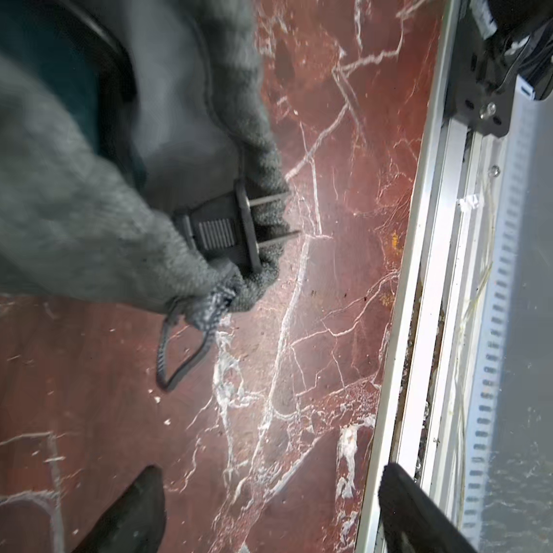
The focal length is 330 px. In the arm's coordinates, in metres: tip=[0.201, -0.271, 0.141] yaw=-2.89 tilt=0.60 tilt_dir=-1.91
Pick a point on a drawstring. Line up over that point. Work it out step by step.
Drawstring: pixel (182, 355)
Spot straight below the gripper: (202, 379)
Gap right in the picture ≈ -0.013 m
Gap up in the picture ≈ 0.016 m
Picture right, in the arm's axes = (cos(yaw), sin(yaw)) = (cos(-2.89), sin(-2.89)) = (-0.969, -0.249)
Picture up, in the arm's axes = (-sin(yaw), cos(yaw)) = (0.249, -0.969)
Move = gap right × picture right + gap up × picture up = -0.013 × (-0.969, -0.249) + 0.016 × (0.249, -0.969) = (0.017, -0.012) m
New position = tip + move = (0.201, -0.271) + (0.017, -0.012) = (0.218, -0.283) m
Length of the move = √(0.017² + (-0.012)²) = 0.021 m
Already lined up (within 0.02 m)? 0.021 ≥ 0.02, so no
